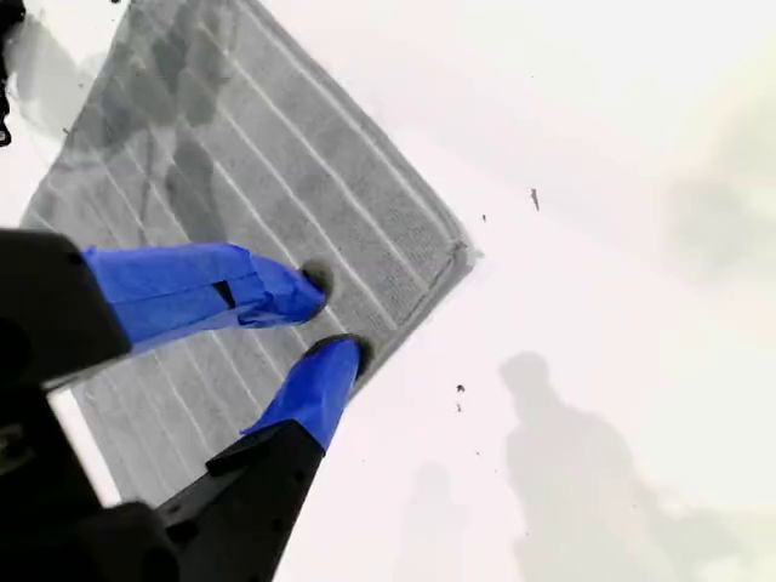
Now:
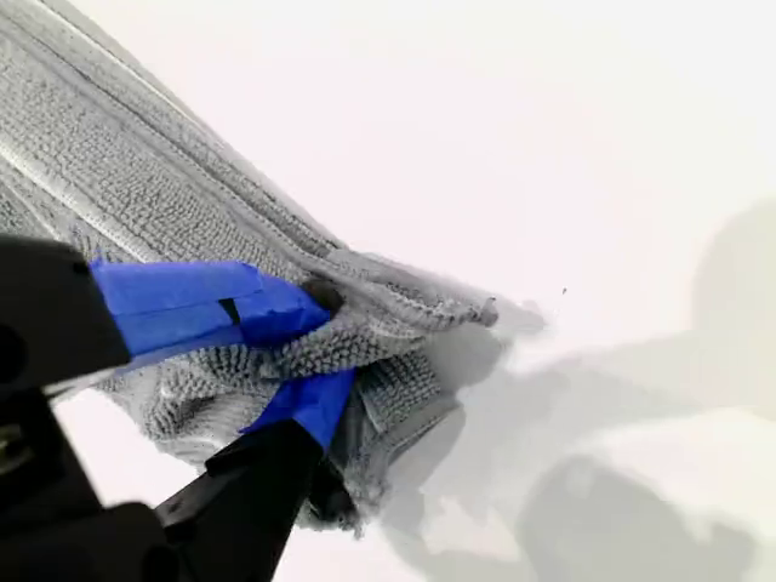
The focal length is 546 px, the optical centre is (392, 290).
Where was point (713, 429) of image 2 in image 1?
out of view
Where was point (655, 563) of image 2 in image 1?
out of view
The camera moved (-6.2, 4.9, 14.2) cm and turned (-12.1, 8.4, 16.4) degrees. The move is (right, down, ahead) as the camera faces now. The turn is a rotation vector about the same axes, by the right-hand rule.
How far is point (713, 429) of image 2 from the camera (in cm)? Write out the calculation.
Same point in image 1: out of view, so can't triangulate
Depth by eye ≈ 12.3 cm
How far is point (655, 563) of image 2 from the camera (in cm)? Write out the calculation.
Same point in image 1: out of view, so can't triangulate
Depth by eye ≈ 13.6 cm
